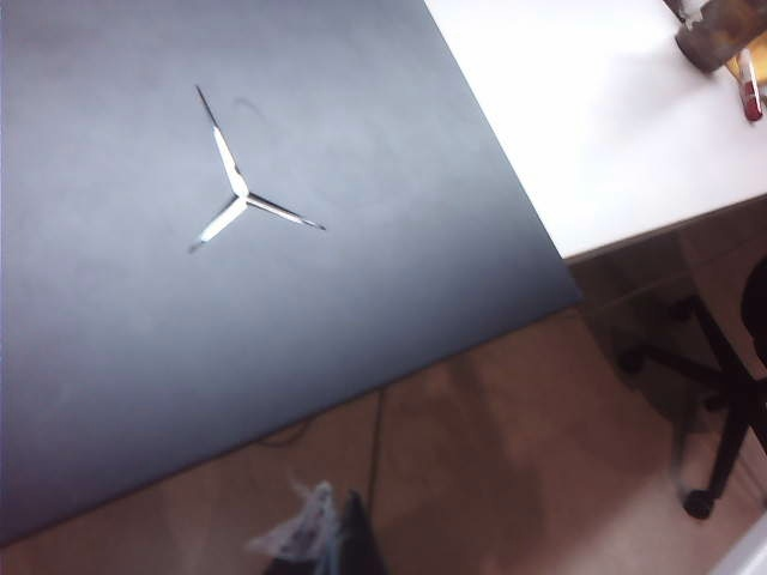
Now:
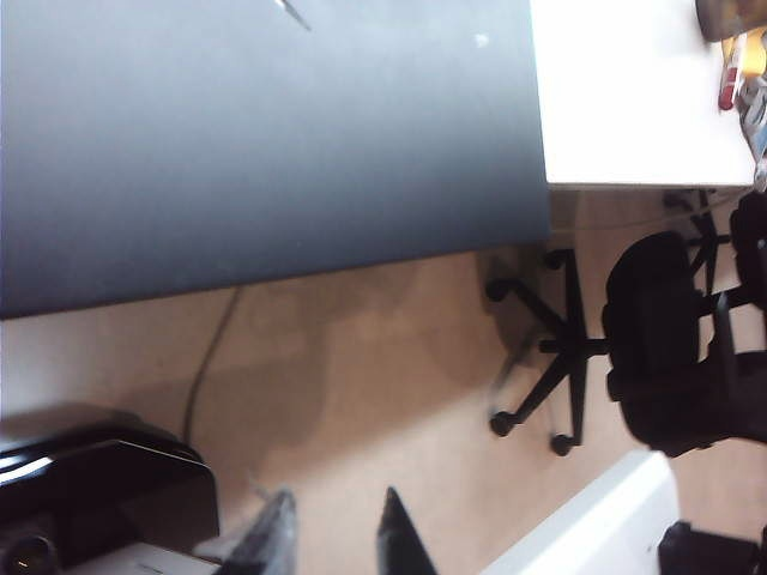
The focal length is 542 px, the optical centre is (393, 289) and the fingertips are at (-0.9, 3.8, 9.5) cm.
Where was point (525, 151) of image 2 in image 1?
[530, 243]
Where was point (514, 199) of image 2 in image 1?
[532, 280]
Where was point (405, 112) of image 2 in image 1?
[414, 253]
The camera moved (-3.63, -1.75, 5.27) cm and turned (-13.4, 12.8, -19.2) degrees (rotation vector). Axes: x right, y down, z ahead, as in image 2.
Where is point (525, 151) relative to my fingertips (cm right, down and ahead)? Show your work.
Match in image 1: (530, 243)
Lens distortion: small
Corrected for the turn = (530, 243) rotated by (13.4, -12.8, 19.2) degrees = (439, 145)
Disparity in x = 439 - 525 = -86 px
Pixels from centre = 439 - 393 = 46 px
Depth = (focal length × move right - pixels from centre × move ahead) / disparity = (542 × (-3.63) - 46 × 5.27) / (-86) = (-1967.46 - 242.42) / (-86) = -2209.88 / (-86) = 25.7 cm
Right of the camera = (x - centre x) × depth / focal length = (525 - 393) × 25.7 / 542 = 6.3 cm
Down from the camera = (y - centre y) × depth / focal length = (151 - 289) × 25.7 / 542 = -6.5 cm
From the fingertips = (right, down, depth) - fingertips = (6.3, -6.5, 25.7) - (-0.9, 3.8, 9.5) = (7.2, -10.3, 16.2) cm
Between the fingers? no
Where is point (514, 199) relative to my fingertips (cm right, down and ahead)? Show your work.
Match in image 1: (532, 280)
Lens distortion: small
Corrected for the turn = (532, 280) rotated by (13.4, -12.8, 19.2) degrees = (428, 181)
Disparity in x = 428 - 514 = -86 px
Pixels from centre = 428 - 393 = 35 px
Depth = (focal length × move right - pixels from centre × move ahead) / disparity = (542 × (-3.63) - 35 × 5.27) / (-86) = (-1967.46 - 184.45) / (-86) = -2151.91 / (-86) = 25.0 cm
Right of the camera = (x - centre x) × depth / focal length = (514 - 393) × 25.0 / 542 = 5.6 cm
Down from the camera = (y - centre y) × depth / focal length = (199 - 289) × 25.0 / 542 = -4.2 cm
From the fingertips = (right, down, depth) - fingertips = (5.6, -4.2, 25.0) - (-0.9, 3.8, 9.5) = (6.5, -8.0, 15.5) cm
Between the fingers? no
